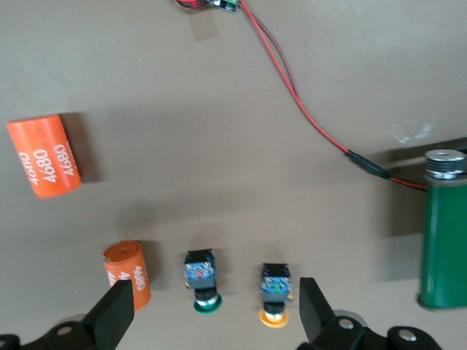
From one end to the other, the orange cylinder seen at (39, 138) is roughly 8.0 centimeters.
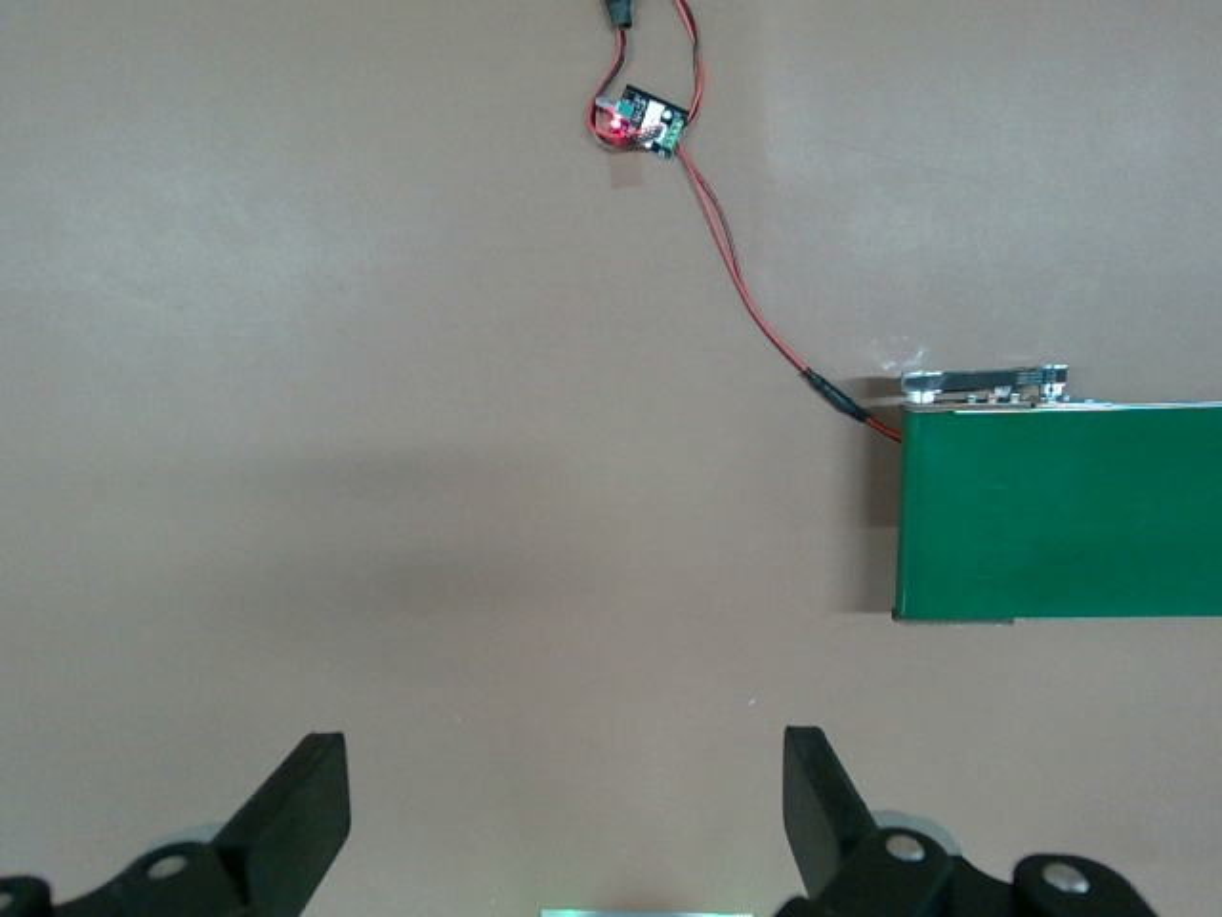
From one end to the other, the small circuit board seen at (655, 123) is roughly 5.1 centimeters.
